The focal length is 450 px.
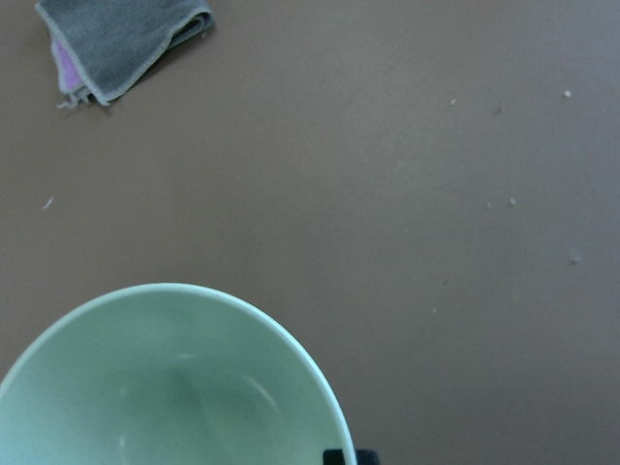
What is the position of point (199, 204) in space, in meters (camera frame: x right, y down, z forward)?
(-0.071, -0.017, 0.284)

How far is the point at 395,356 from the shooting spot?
8.83 inches

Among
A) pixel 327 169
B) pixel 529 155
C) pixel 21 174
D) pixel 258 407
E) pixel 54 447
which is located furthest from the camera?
pixel 21 174

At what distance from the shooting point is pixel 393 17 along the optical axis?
0.295 meters

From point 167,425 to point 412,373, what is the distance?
0.385 ft

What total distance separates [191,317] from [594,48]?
26.1 centimetres

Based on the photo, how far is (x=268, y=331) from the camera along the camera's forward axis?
7.99 inches

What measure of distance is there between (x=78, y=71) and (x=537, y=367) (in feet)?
1.198

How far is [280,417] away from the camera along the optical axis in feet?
0.666

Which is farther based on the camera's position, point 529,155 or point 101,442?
point 529,155

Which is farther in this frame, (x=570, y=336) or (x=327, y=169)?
(x=327, y=169)

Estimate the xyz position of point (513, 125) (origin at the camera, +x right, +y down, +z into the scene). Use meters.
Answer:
(0.113, -0.059, 0.249)

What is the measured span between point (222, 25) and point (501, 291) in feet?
0.873

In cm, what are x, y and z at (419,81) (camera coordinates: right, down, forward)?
(6.6, -9.1, 27.4)

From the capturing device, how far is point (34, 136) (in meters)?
0.342

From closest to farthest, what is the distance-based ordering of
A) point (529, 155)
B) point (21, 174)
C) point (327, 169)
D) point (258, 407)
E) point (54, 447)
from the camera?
point (54, 447) < point (258, 407) < point (529, 155) < point (327, 169) < point (21, 174)

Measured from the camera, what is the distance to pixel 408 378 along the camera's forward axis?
0.719 ft

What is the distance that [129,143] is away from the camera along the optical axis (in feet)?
1.035

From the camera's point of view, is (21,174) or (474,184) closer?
(474,184)

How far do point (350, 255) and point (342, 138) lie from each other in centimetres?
7.5

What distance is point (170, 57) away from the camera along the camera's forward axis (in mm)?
334

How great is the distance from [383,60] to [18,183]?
0.275m

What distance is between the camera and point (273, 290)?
0.826ft
